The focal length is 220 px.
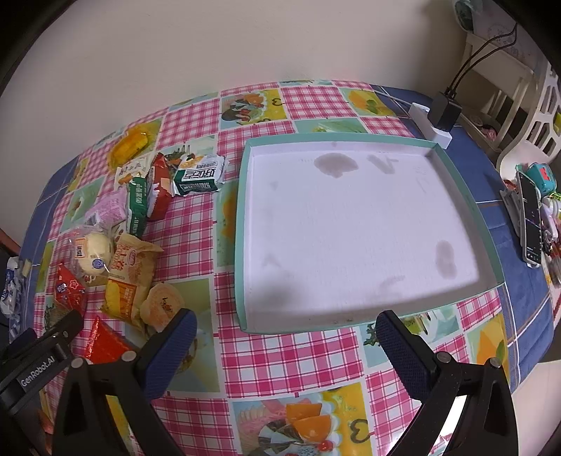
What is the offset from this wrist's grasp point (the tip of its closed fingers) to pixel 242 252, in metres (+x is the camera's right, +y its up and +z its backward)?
(-0.039, 0.031, -0.062)

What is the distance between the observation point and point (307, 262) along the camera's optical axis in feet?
0.684

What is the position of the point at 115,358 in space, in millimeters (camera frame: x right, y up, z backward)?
(-186, -123, -159)

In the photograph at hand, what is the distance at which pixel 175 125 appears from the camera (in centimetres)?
33.9

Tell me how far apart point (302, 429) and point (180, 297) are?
171 mm

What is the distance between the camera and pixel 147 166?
27.7cm

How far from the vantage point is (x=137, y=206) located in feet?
0.676

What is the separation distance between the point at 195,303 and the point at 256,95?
395mm

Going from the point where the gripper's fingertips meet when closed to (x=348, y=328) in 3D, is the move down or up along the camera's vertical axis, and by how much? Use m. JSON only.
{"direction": "down", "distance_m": 0.038}

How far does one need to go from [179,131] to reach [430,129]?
0.468m

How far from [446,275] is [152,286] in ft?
1.079

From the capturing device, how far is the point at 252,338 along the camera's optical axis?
18.2 cm

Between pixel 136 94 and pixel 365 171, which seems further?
pixel 136 94

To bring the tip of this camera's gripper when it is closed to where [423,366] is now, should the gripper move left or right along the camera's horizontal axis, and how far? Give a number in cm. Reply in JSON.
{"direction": "right", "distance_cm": 5.0}

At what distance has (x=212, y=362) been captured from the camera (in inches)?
6.78

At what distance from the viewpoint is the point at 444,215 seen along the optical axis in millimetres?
222

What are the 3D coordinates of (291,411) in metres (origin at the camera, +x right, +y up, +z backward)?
(0.007, -0.143, -0.148)

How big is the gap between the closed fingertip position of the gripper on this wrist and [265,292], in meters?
0.071

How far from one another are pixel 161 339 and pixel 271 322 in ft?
0.404

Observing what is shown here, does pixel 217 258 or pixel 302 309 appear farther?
pixel 217 258

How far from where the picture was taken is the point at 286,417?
145mm

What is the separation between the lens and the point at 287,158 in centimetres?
27.2

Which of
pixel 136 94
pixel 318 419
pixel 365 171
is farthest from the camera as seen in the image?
pixel 136 94

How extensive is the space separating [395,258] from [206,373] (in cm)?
21.9

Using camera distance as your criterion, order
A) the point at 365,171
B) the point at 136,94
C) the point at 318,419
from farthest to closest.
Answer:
the point at 136,94 → the point at 365,171 → the point at 318,419

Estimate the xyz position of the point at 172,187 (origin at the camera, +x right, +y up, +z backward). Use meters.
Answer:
(-0.141, 0.076, -0.239)

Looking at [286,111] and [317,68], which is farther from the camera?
[317,68]
